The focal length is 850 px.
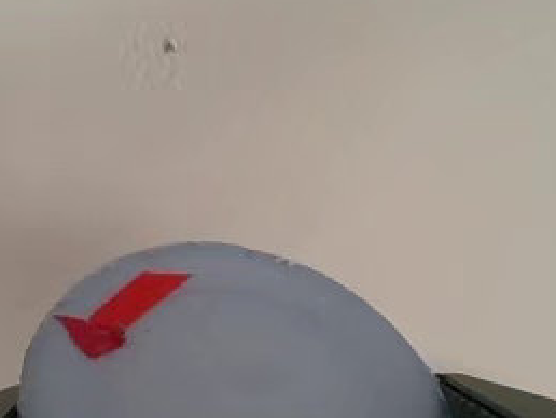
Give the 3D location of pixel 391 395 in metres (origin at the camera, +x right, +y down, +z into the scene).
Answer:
(0.012, 0.020, 0.094)

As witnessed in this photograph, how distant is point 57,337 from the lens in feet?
0.301

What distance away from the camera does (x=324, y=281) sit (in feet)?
0.352

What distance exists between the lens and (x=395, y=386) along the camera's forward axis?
0.095 metres

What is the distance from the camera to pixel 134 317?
0.096 meters

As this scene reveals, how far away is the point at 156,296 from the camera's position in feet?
0.324

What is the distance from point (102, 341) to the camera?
9.2cm

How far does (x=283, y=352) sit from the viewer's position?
9.5 centimetres

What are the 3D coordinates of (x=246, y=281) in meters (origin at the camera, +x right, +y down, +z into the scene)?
(-0.004, 0.009, 0.104)

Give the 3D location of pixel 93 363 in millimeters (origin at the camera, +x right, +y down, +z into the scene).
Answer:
(-20, 16, 89)

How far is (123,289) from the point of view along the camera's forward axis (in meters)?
0.099

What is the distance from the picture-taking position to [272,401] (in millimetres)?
89
